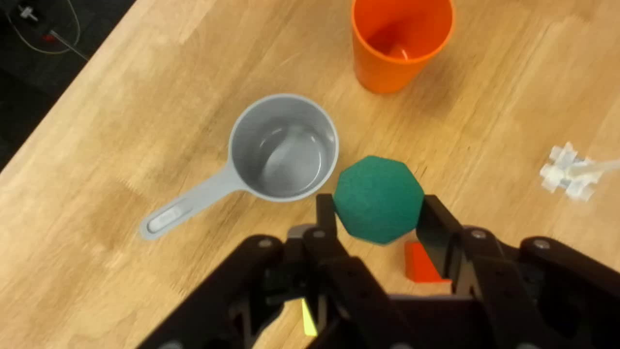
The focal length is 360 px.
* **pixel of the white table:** not in the image
